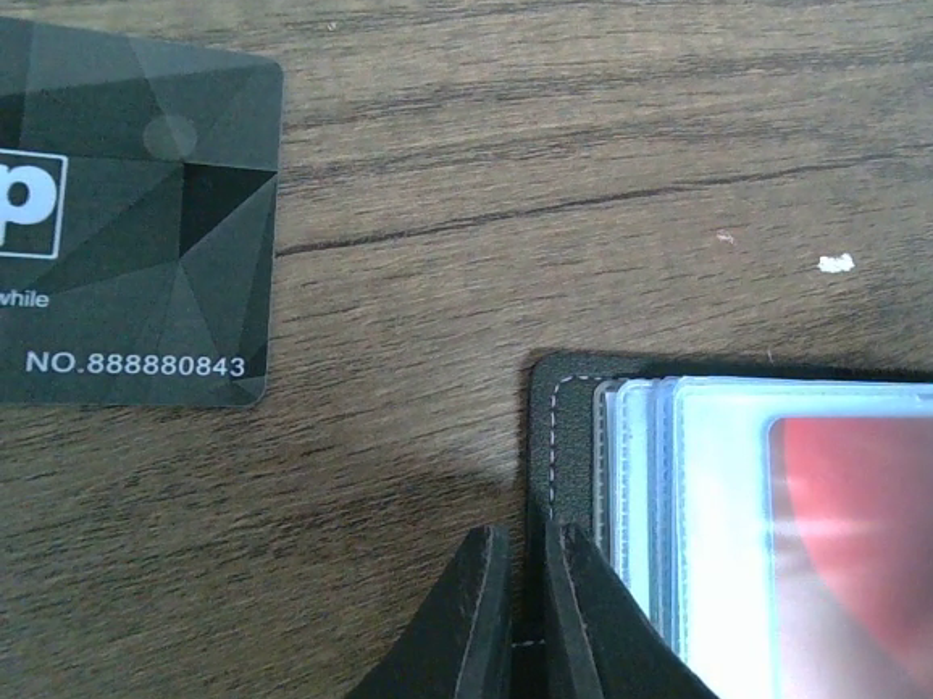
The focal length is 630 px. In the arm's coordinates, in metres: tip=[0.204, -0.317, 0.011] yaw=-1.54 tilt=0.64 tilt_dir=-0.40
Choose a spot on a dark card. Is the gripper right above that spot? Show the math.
Dark card: at (141, 142)
Spot straight below the gripper: (519, 558)
Error right in the image ≈ -0.057 m
Error up in the image ≈ 0.062 m
Image right, in the arm's axes = (cos(yaw), sin(yaw)) = (cos(-1.54), sin(-1.54)) = (0.031, -1.000)
Image up, in the arm's axes = (-sin(yaw), cos(yaw)) = (1.000, 0.031)
Move = error right * image right + error up * image up = -0.057 * (0.031, -1.000) + 0.062 * (1.000, 0.031) = (0.060, 0.059) m
Target = tip + move = (0.204, -0.317) + (0.060, 0.059) = (0.264, -0.258) m
Length of the move = sqrt(0.060^2 + 0.059^2) = 0.084 m
Lined up (within 0.02 m)? 0.084 >= 0.02, so no
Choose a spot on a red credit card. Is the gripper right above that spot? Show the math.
Red credit card: at (901, 517)
Spot straight below the gripper: (519, 558)
Error right in the image ≈ 0.064 m
Error up in the image ≈ 0.004 m
Image right, in the arm's axes = (cos(yaw), sin(yaw)) = (cos(-1.54), sin(-1.54)) = (0.031, -1.000)
Image up, in the arm's axes = (-sin(yaw), cos(yaw)) = (1.000, 0.031)
Move = error right * image right + error up * image up = 0.064 * (0.031, -1.000) + 0.004 * (1.000, 0.031) = (0.006, -0.064) m
Target = tip + move = (0.204, -0.317) + (0.006, -0.064) = (0.210, -0.381) m
Length of the move = sqrt(0.006^2 + (-0.064)^2) = 0.064 m
Lined up (within 0.02 m)? 0.064 >= 0.02, so no
